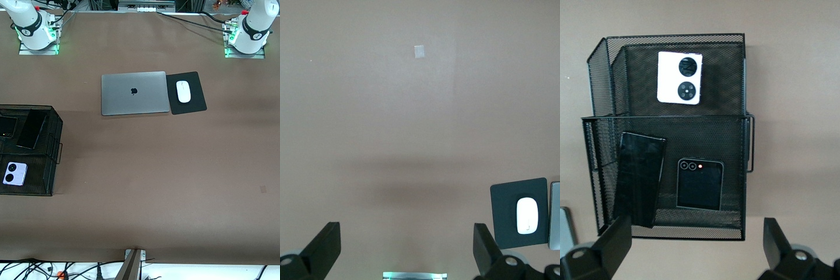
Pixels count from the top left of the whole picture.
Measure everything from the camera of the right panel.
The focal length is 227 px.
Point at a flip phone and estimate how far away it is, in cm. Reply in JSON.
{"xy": [699, 183], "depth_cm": 35.7}
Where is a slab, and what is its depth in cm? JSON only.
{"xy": [640, 178], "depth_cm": 37.1}
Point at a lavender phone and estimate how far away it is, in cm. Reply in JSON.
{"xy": [679, 77], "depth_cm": 38.0}
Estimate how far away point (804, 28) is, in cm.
43.3
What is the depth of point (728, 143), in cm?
48.2
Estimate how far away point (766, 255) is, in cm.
13.8
